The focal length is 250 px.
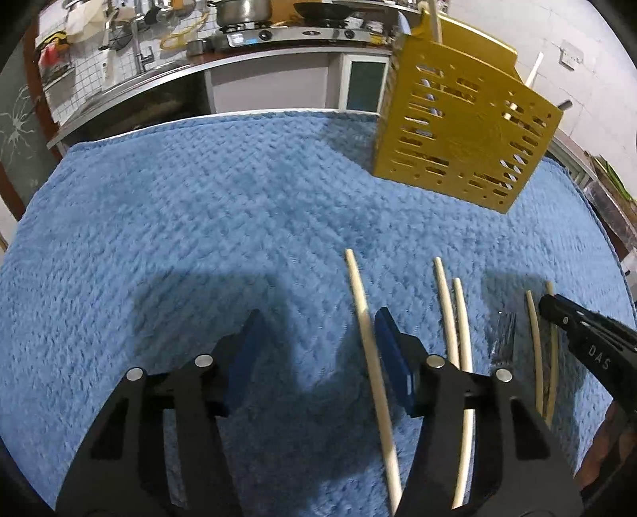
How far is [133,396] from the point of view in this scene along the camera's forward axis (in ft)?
0.160

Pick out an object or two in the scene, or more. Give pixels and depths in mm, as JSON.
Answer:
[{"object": "blue towel", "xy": [199, 223], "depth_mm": 166}]

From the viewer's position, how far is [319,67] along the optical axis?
87.6 cm

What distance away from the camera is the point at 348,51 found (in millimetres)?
807

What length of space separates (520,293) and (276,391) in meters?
0.191

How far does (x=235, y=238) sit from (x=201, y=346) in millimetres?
75

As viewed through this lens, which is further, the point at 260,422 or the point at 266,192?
the point at 266,192

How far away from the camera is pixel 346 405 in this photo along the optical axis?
0.105 meters

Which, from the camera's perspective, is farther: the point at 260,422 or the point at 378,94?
the point at 378,94

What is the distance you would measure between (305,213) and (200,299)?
0.094m

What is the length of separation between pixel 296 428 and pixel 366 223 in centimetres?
14.0

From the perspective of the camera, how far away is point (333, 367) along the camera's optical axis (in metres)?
0.117

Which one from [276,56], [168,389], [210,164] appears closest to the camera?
[168,389]

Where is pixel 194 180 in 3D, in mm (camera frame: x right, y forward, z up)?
(-111, 194, 65)

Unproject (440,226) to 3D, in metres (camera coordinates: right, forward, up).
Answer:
(0.098, 0.180, 0.022)

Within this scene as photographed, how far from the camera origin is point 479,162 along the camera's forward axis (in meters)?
0.170

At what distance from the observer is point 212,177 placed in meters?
0.197

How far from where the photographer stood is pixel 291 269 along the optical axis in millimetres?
149
